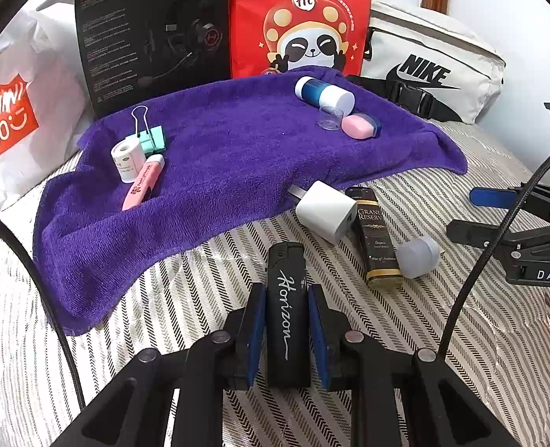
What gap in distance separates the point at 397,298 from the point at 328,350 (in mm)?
74

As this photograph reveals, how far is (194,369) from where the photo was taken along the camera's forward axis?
6.0 cm

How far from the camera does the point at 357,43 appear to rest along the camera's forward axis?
1.011 ft

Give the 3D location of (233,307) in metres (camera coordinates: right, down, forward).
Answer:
(-0.023, 0.045, 0.122)

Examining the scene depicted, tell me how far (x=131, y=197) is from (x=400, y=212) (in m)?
0.201

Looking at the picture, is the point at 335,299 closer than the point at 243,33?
Yes

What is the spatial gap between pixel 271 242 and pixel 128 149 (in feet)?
0.470

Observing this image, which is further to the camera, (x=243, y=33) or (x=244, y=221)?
(x=243, y=33)

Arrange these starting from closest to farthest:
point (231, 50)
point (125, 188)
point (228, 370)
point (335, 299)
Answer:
point (228, 370), point (335, 299), point (125, 188), point (231, 50)

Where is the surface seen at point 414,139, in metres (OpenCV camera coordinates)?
(0.122, -0.076, 0.178)

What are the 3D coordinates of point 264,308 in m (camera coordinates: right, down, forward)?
(-0.005, 0.039, 0.105)

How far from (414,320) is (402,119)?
0.211 m

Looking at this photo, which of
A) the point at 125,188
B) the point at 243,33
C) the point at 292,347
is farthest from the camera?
the point at 243,33

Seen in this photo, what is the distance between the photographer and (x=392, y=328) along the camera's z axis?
110 mm

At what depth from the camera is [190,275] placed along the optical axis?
13.4 cm

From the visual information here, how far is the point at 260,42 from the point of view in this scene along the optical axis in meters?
0.262

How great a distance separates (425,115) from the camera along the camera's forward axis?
0.306 meters

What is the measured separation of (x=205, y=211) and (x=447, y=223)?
183 millimetres

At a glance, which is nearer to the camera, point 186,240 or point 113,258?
point 113,258

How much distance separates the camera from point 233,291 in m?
0.128

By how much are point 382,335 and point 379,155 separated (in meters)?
0.128

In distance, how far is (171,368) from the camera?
65 millimetres

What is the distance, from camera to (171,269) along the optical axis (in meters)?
0.136
